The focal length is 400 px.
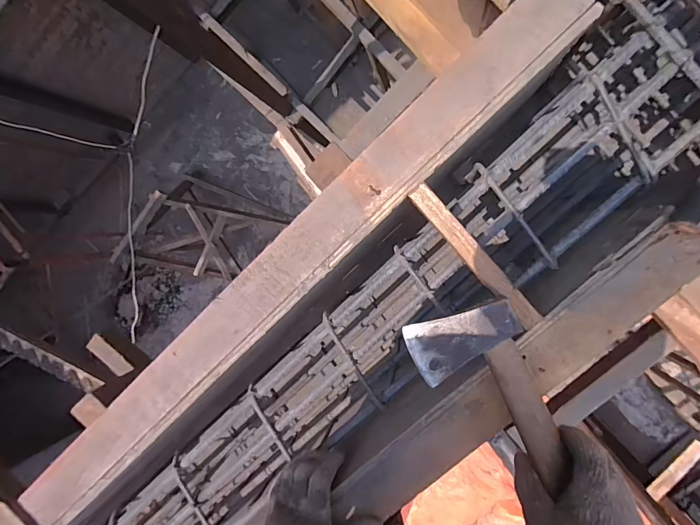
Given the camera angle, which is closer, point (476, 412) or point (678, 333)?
point (476, 412)

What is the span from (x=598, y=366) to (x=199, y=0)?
2.357m

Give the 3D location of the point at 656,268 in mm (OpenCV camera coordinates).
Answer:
(323, 7, 395)

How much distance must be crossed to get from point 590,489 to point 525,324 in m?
0.160

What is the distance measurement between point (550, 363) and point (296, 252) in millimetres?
315

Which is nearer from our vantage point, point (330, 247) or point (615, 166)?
point (330, 247)

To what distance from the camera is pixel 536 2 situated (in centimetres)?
38.9

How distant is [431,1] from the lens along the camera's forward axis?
0.727m

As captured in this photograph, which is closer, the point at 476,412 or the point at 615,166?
the point at 476,412

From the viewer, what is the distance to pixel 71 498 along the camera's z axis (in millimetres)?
570

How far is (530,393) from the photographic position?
0.372m

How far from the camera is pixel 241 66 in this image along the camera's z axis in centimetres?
190.5

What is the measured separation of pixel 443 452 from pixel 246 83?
1830 millimetres

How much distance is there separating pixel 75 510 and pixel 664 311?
1.022 metres

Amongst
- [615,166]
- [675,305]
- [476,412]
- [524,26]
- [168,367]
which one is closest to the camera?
[524,26]

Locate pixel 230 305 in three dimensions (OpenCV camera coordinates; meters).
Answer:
(-0.141, 0.052, 0.488)

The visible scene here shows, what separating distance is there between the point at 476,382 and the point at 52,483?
58.3 cm

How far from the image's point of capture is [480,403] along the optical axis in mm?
448

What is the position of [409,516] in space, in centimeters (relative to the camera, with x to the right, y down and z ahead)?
(30.9, 129.2, 200.7)

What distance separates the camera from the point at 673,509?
166.5 cm

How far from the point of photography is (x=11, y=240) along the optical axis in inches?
89.52

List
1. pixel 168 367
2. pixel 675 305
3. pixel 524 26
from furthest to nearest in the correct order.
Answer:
pixel 675 305
pixel 168 367
pixel 524 26

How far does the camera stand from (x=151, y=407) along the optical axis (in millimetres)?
529
